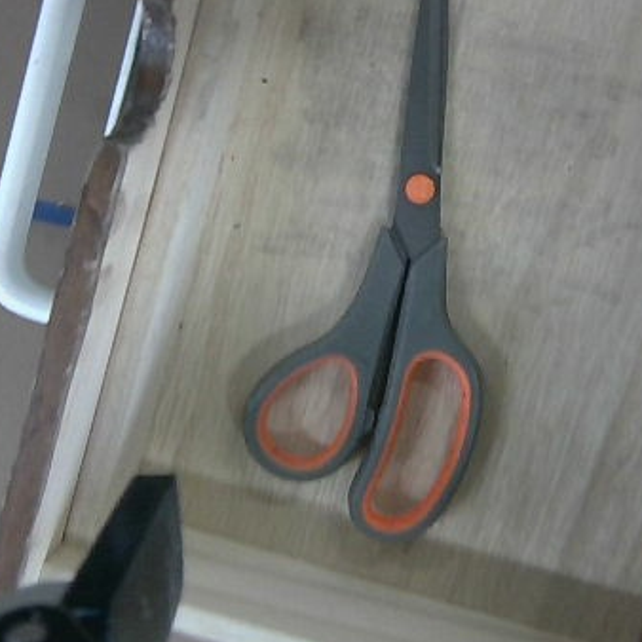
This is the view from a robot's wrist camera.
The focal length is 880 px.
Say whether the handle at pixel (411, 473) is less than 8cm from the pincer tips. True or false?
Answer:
false
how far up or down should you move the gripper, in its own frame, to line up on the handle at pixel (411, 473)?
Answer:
3.4cm down
